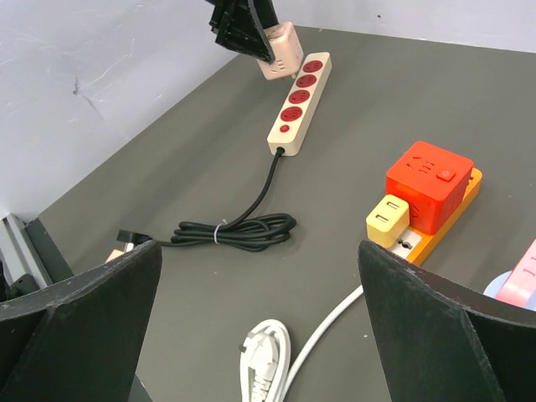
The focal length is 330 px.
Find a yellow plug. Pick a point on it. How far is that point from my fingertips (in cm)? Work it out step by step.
Where the fingertips would meet: pixel (259, 248), depth ≈ 14.9 cm
Yellow plug: pixel (388, 219), depth ≈ 31.1 cm
Ahead = object depth - fingertip depth = 31.1 - 14.9 = 16.2 cm
Right of the fingertips ≈ 11.8 cm
Down from the fingertips ≈ -0.5 cm
Total distance = sqrt(ahead^2 + right^2 + down^2) = sqrt(16.2^2 + 11.8^2 + (-0.5)^2) = 20.0 cm
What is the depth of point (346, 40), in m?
0.677
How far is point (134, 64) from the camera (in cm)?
69.6
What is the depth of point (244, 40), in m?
0.457
